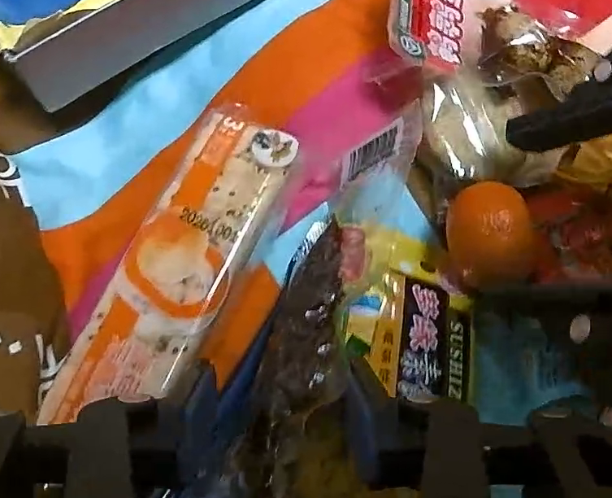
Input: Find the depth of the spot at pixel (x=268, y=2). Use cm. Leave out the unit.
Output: 27.0
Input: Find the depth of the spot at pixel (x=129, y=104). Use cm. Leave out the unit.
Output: 27.3
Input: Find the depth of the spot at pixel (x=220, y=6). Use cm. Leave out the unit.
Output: 25.7
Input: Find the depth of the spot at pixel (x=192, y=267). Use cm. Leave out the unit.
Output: 17.9
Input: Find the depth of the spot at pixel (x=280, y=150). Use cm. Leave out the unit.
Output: 19.3
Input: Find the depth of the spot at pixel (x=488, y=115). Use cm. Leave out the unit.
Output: 22.3
